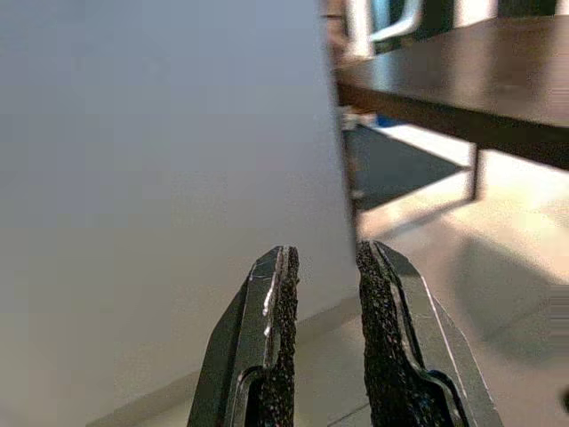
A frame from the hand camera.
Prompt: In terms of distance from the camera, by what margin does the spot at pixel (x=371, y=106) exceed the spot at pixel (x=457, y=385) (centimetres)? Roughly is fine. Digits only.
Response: 75

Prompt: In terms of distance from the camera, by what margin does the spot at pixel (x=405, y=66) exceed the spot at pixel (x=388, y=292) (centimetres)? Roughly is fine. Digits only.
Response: 83

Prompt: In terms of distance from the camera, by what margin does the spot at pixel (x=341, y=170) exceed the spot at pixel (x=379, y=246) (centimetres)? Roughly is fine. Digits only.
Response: 77

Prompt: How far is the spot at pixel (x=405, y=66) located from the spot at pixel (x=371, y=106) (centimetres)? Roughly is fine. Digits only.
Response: 20

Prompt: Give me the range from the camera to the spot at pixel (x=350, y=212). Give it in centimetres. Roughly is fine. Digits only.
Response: 92

